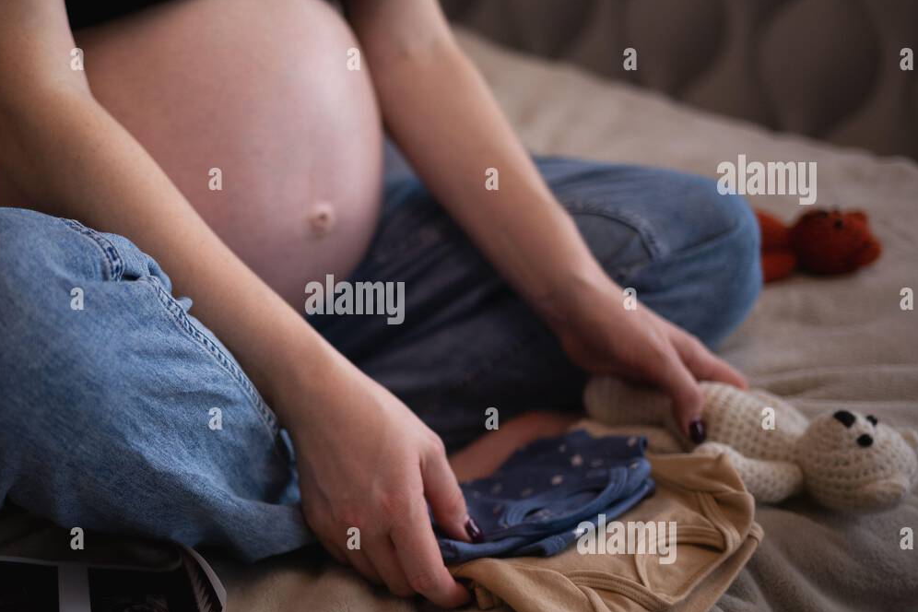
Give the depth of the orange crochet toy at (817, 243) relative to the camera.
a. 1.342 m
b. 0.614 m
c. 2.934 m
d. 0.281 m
a

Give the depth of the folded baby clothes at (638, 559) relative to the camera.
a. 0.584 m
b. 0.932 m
b

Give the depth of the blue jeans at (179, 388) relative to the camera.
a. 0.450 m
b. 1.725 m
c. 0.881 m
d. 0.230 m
c

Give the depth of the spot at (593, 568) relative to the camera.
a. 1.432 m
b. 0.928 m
b

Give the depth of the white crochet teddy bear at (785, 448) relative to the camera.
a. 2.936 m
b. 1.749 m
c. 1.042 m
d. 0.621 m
c

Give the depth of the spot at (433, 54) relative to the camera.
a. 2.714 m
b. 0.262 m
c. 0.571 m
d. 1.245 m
d

